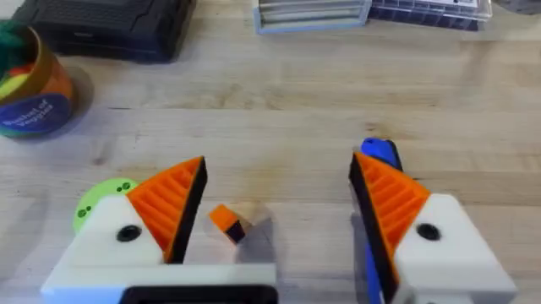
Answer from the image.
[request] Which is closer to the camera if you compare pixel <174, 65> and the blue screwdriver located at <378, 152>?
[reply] The blue screwdriver located at <378, 152>.
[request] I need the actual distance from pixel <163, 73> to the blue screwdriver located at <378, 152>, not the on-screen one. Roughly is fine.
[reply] 34 cm.
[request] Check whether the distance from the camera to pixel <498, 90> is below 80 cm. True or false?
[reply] True.
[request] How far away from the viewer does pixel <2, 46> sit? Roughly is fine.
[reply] 38 cm.
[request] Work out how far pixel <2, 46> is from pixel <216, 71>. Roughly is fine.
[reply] 27 cm.
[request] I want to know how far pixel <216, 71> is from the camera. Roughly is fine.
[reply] 48 cm.
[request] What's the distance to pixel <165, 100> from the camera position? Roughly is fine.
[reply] 46 cm.
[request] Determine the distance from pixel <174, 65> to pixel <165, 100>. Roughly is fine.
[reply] 7 cm.
